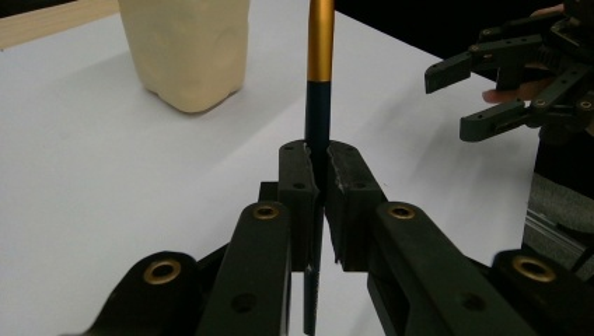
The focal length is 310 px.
depth at the pencil at pixel (320,42) ... 3 inches
camera depth of the spot at (572,102) ... 8 inches
depth of the spot at (432,202) ... 11 inches
the spot at (206,27) depth value ... 9 inches
